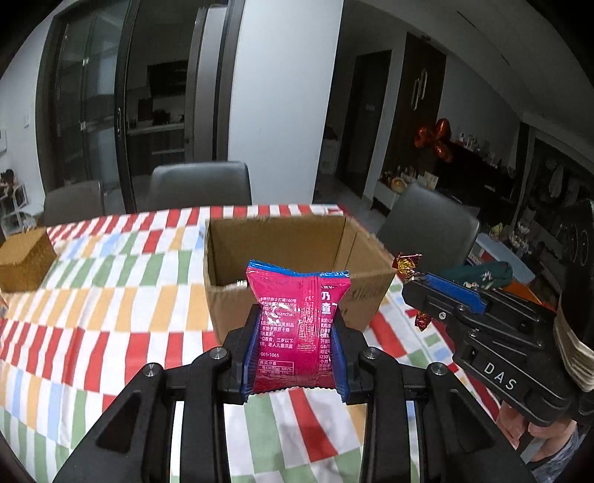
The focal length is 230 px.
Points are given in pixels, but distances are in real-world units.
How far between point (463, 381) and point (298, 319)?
400 mm

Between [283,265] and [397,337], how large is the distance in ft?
0.808

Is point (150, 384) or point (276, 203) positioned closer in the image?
point (150, 384)

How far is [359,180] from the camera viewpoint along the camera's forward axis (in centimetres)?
299.3

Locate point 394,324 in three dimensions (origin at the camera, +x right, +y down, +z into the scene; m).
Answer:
(0.190, 0.135, 0.389)

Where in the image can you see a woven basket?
[24,258]

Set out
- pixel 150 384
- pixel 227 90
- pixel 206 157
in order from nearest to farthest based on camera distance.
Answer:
pixel 150 384, pixel 227 90, pixel 206 157

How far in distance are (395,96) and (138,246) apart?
272.4 centimetres

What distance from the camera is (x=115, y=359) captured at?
248mm

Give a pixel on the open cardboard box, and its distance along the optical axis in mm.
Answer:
[290,238], 374 mm

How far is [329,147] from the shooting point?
3360 millimetres

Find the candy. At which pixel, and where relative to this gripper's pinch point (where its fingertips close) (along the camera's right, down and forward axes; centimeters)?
(407, 262), offset (8.9, -2.7, 3.3)

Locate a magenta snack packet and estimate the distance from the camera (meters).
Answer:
(297, 320), 0.111 meters

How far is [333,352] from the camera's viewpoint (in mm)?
94

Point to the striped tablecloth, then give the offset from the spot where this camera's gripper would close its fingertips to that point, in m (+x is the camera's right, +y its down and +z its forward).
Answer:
(111,282), offset (-0.387, 0.029, 0.237)

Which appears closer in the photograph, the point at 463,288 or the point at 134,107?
the point at 463,288

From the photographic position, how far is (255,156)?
1.327 meters

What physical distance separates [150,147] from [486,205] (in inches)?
208.92

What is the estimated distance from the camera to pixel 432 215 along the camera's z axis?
2.450 feet

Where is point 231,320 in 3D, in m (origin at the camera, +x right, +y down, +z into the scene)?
(-0.069, 0.075, 0.239)

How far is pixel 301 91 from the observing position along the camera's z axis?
113.0 cm

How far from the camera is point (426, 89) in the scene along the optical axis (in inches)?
70.48
